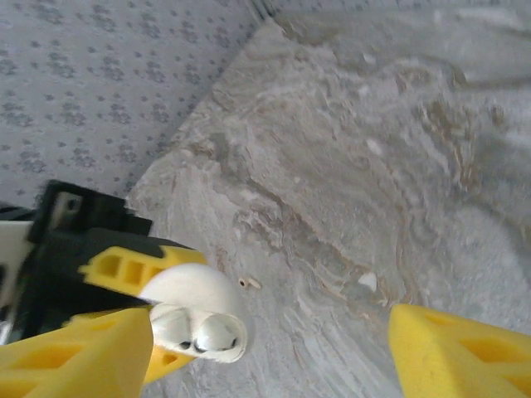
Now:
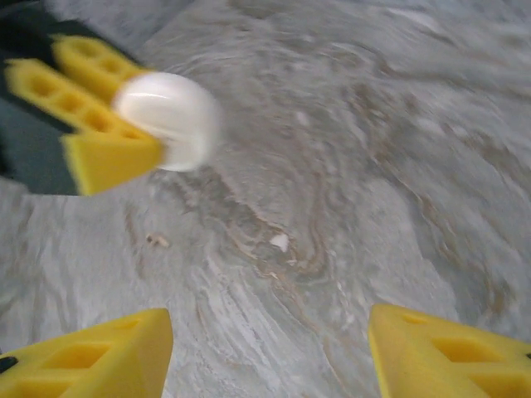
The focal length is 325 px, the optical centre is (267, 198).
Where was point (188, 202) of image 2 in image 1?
[273, 243]
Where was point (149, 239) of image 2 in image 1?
[242, 282]
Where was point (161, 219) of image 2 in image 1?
[250, 261]
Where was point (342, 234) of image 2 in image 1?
[434, 270]
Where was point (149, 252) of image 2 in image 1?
[243, 294]
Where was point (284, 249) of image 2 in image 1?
[374, 289]
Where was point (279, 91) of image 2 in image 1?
[347, 120]
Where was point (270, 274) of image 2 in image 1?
[363, 315]
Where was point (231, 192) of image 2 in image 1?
[312, 231]
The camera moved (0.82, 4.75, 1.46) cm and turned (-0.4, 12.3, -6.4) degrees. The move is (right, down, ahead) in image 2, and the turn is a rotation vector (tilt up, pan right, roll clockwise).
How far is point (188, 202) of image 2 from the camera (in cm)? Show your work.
In image 1: (273, 243)
Lens distortion: small
With the camera's turn undone = (273, 243) rotated by (0.4, -12.3, 6.4) degrees = (197, 238)
Disparity in y = 238 - 202 = 36 px
Pixels from centre = 238 - 198 = 40 px
Depth = (focal length * move down - pixels from centre * move ahead) / disparity = (325 * 4.75 - 40 * 1.46) / 36 = (1543.75 - 58.4) / 36 = 1485.35 / 36 = 41.3 cm
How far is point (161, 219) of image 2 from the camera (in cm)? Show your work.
In image 1: (250, 261)
Lens distortion: small
With the camera's turn undone = (250, 261) rotated by (0.4, -12.3, 6.4) degrees = (171, 255)
Disparity in y = 255 - 219 = 36 px
Pixels from centre = 255 - 198 = 57 px
Depth = (focal length * move down - pixels from centre * move ahead) / disparity = (325 * 4.75 - 57 * 1.46) / 36 = (1543.75 - 83.22) / 36 = 1460.53 / 36 = 40.6 cm
